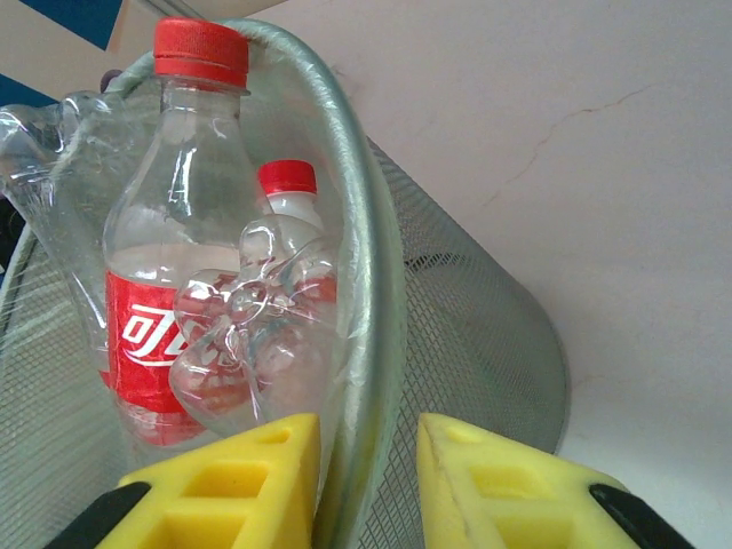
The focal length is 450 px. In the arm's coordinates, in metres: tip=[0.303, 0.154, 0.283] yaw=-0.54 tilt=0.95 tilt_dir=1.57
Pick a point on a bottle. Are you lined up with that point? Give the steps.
Bottle: pixel (178, 217)
Going straight down, the gripper lands at: (370, 435)
Gap right in the picture ≈ -0.074 m
Gap up in the picture ≈ 0.067 m
Picture right, in the arm's axes = (cos(yaw), sin(yaw)) = (cos(-0.54), sin(-0.54)) = (0.858, -0.514)
Picture up, in the arm's axes = (-sin(yaw), cos(yaw)) = (0.514, 0.858)
Move = gap right × picture right + gap up × picture up = -0.074 × (0.858, -0.514) + 0.067 × (0.514, 0.858) = (-0.029, 0.096) m
New position = tip + move = (0.303, 0.154) + (-0.029, 0.096) = (0.274, 0.250) m
Length of the move = √((-0.029)² + 0.096²) = 0.100 m
Lined up (within 0.02 m)? 0.100 ≥ 0.02, so no
